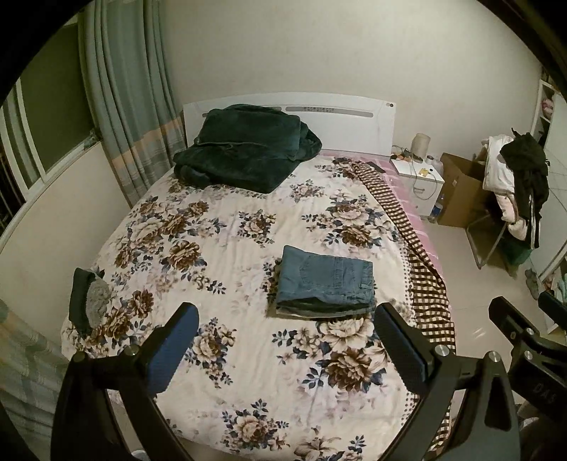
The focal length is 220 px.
Can you estimate how far the floral bedspread seen at (219, 255) is from the blue jeans seen at (325, 282)? Report lengths in inches. Tell me briefly.
Looks like 18.1 in.
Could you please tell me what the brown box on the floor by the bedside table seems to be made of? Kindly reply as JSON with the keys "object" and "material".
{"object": "brown box", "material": "cardboard"}
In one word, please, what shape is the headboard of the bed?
Rectangular
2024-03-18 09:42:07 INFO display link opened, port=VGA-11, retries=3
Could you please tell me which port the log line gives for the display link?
Port VGA-11
Find the distance between the surface at (310, 193) and the camera. Report lengths in inches. Tell me briefly.
About 45.9 in from the camera.
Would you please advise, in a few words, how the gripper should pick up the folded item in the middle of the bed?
Grip gently, keeping it folded
